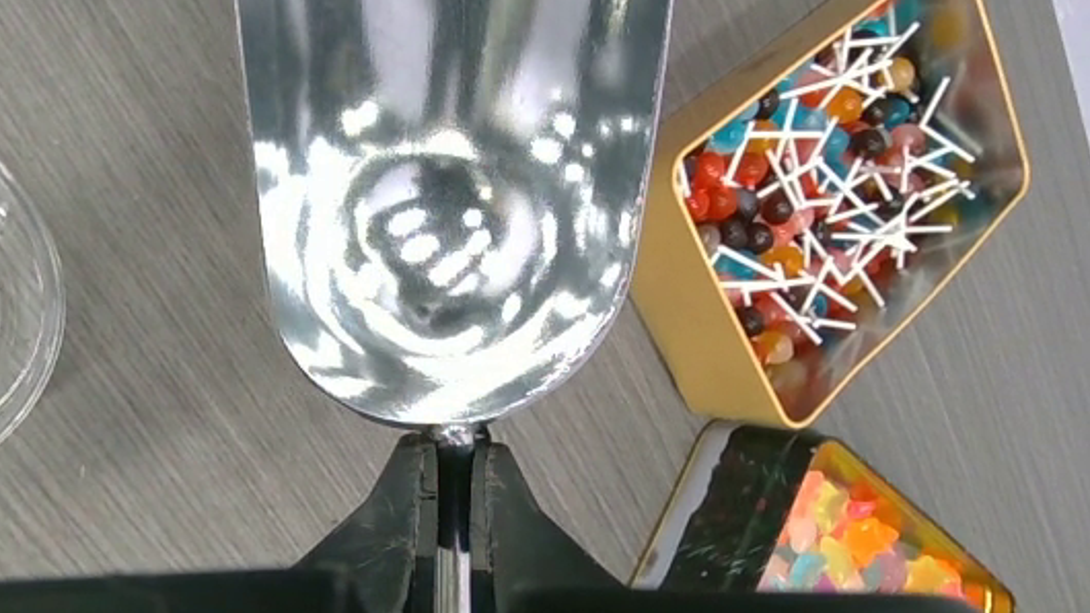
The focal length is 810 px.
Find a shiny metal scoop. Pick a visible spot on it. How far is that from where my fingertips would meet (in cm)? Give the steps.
Where the fingertips would meet: pixel (461, 459), depth ≈ 14.9 cm
Shiny metal scoop: pixel (443, 136), depth ≈ 12.5 cm
Forward = object depth − fingertip depth = 12.5 − 14.9 = -2.4 cm
Right of the fingertips ≈ -0.2 cm
Down from the fingertips ≈ -5.3 cm
Total distance = √(forward² + right² + down²) = √((-2.4)² + (-0.2)² + (-5.3)²) = 5.8 cm
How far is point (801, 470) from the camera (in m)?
0.291
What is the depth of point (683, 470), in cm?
33.4
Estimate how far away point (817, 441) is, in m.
0.294
